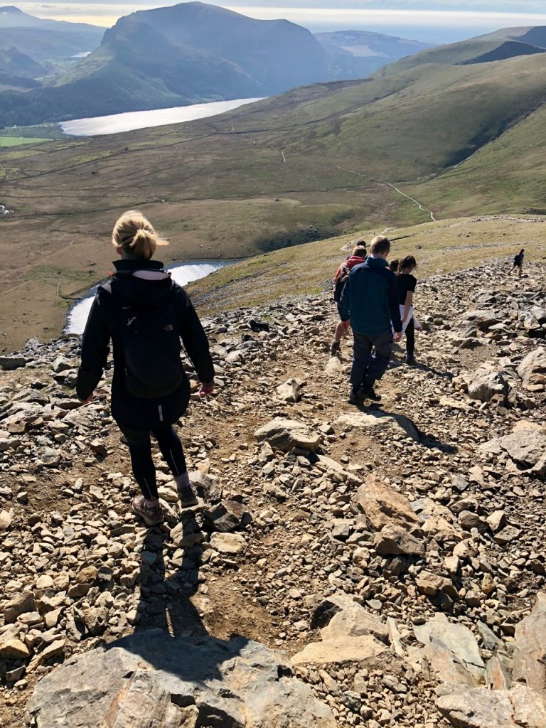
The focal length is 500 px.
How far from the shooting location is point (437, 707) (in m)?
5.27

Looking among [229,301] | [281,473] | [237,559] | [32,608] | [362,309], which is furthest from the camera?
[229,301]

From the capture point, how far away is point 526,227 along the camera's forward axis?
64375 millimetres

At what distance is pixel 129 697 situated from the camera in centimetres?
453

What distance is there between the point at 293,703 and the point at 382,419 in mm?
7043

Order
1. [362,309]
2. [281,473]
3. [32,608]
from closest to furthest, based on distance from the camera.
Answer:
1. [32,608]
2. [281,473]
3. [362,309]

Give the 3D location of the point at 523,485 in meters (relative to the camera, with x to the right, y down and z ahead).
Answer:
(4.51, 2.18, 9.09)

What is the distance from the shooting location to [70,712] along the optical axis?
4.59m

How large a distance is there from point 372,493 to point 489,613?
8.00 ft

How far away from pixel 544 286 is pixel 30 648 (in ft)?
79.7

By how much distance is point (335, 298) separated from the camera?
52.6ft

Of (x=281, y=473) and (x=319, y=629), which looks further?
(x=281, y=473)

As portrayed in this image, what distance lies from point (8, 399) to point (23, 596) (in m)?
11.4

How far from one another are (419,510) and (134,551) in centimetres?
471

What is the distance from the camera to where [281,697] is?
500 cm

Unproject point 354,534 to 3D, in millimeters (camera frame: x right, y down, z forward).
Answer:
(1255, 2624, 7777)

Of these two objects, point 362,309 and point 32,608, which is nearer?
point 32,608

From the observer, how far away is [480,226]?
251 feet

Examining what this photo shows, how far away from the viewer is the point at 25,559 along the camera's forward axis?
6.85m

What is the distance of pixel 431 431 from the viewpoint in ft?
37.4

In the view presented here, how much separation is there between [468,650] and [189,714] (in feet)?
11.6

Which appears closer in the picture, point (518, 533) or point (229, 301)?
point (518, 533)

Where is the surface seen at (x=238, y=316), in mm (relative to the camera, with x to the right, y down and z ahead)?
(-2140, -2978, 31312)
